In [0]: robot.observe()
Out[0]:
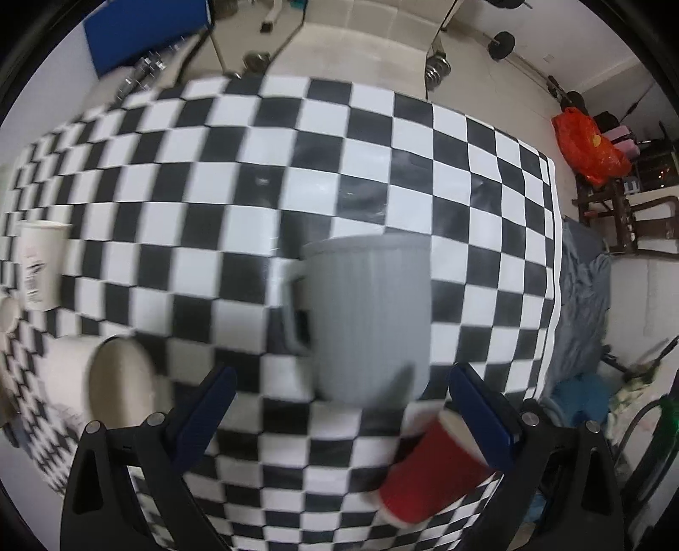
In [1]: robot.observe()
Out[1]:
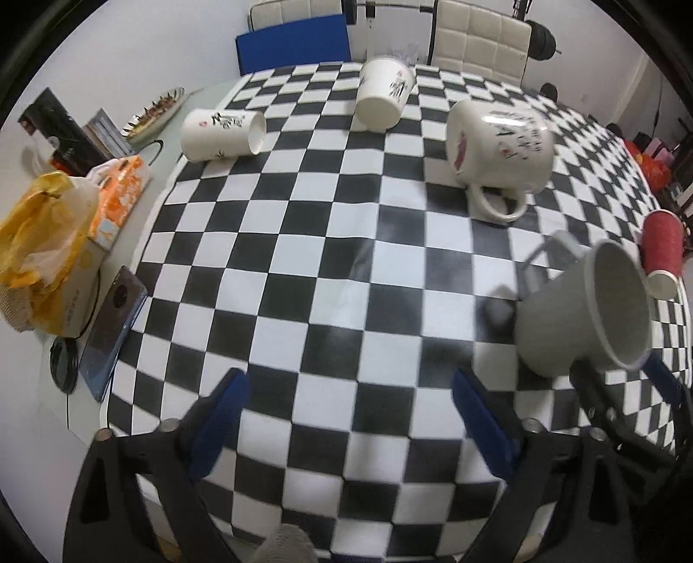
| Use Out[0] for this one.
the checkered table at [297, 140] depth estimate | 0.19 meters |
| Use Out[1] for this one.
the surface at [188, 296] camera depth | 0.23 meters |
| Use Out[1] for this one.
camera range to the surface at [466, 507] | 0.15 meters |
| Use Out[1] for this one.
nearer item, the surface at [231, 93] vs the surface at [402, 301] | The surface at [402, 301] |
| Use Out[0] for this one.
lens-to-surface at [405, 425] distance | 0.23 meters |
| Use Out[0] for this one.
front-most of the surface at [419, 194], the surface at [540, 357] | The surface at [419, 194] |
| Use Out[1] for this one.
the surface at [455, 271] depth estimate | 0.22 meters |
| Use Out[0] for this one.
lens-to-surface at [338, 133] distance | 0.20 meters |
